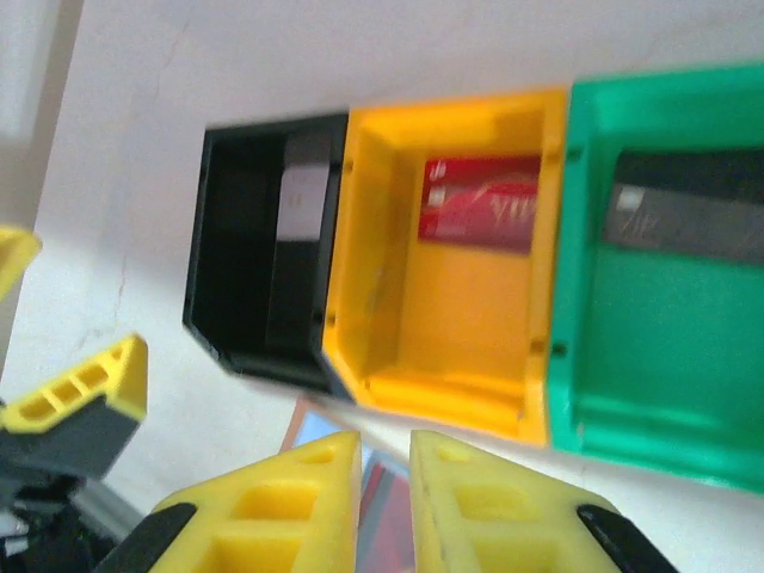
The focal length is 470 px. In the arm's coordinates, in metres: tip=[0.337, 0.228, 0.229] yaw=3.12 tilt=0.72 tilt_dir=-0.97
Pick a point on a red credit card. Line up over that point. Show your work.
Red credit card: pixel (479, 202)
Where the gripper would land: (522, 387)
Offset right in the picture ~ -0.035 m
Offset up in the picture ~ 0.108 m
Picture right, in the arm's axes = (cos(yaw), sin(yaw)) = (cos(3.12), sin(3.12)) = (-1.000, 0.022)
Picture up, in the arm's axes = (-sin(yaw), cos(yaw)) = (-0.022, -1.000)
Move = offset right * picture right + offset up * picture up = -0.035 * (-1.000, 0.022) + 0.108 * (-0.022, -1.000) = (0.033, -0.109) m
Goal = tip + move = (0.337, 0.228) + (0.033, -0.109) = (0.370, 0.119) m
Distance to move = sqrt(0.033**2 + (-0.109)**2) = 0.114 m
Lined up before moving (within 0.02 m)? 0.114 >= 0.02, so no
